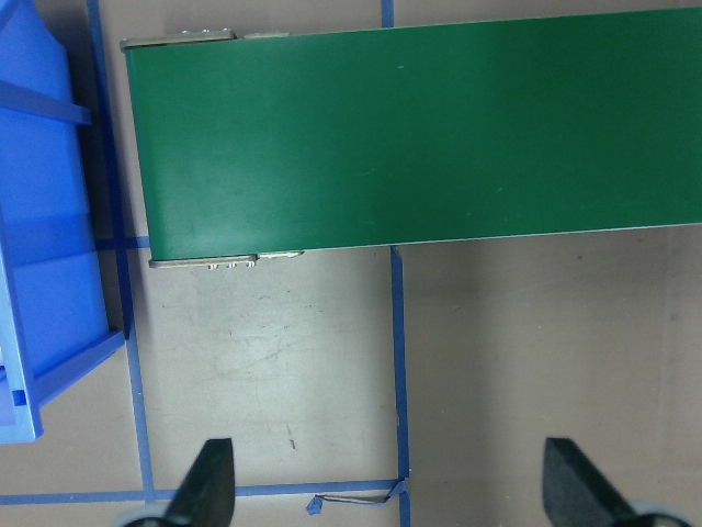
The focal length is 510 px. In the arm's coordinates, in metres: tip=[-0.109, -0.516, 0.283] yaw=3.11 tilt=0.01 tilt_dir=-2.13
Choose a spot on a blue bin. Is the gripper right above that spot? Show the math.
Blue bin: at (55, 334)
Spot straight below the gripper: (368, 296)
Gap right in the image ≈ -0.230 m
Gap up in the image ≈ -0.009 m
Image right, in the arm's axes = (cos(yaw), sin(yaw)) = (cos(3.11), sin(3.11)) = (-1.000, 0.032)
Image up, in the arm's axes = (-sin(yaw), cos(yaw)) = (-0.032, -1.000)
Move = gap right × image right + gap up × image up = -0.230 × (-1.000, 0.032) + (-0.009) × (-0.032, -1.000) = (0.230, 0.002) m
Target = tip + move = (-0.109, -0.516) + (0.230, 0.002) = (0.121, -0.514) m
Length of the move = √(0.230² + 0.002²) = 0.230 m
Lined up (within 0.02 m)? 0.230 ≥ 0.02, so no
